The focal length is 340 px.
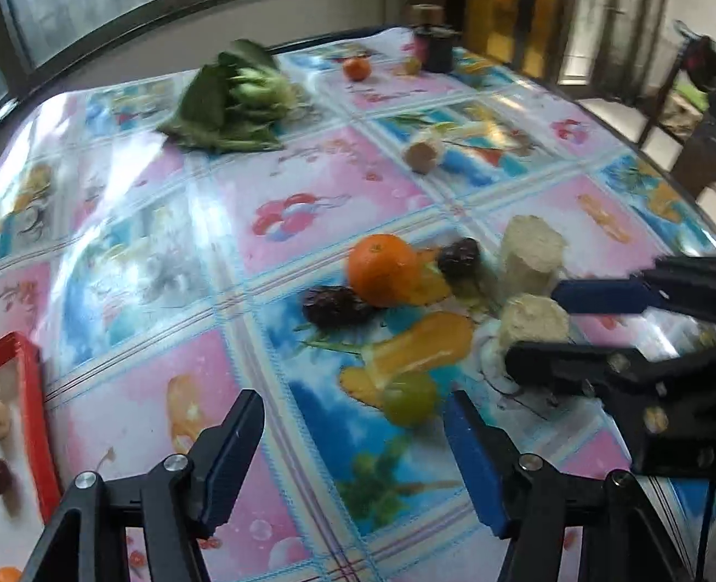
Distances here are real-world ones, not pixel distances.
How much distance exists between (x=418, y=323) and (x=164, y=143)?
314 mm

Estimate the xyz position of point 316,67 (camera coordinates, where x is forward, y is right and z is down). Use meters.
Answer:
(0.380, -0.055, -0.301)

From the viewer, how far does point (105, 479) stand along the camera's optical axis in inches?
4.72

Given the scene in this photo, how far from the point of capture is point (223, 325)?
16.9cm

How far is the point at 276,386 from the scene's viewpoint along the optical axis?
5.89 inches

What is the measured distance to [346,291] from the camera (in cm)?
16.1

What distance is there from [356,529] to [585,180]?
294mm

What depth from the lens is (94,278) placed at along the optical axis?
0.638ft

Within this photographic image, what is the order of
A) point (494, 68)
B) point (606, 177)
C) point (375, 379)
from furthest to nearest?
point (494, 68) → point (606, 177) → point (375, 379)

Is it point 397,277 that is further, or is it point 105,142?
point 105,142

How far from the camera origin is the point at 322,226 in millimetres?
204

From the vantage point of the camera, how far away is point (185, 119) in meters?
0.255

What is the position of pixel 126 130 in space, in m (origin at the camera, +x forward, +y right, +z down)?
(0.295, -0.269, -0.192)

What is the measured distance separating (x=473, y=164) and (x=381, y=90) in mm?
161

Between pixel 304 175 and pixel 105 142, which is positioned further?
pixel 105 142

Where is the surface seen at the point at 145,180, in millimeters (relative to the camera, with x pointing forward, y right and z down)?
(254, -194, -104)

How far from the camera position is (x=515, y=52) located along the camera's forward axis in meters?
1.005

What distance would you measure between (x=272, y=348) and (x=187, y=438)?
63 millimetres

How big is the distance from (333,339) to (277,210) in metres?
0.101

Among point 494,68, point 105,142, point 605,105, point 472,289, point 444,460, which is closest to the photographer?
point 444,460

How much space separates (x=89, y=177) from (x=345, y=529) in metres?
0.376

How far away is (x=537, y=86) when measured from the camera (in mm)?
323

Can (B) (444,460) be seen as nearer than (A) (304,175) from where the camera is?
Yes
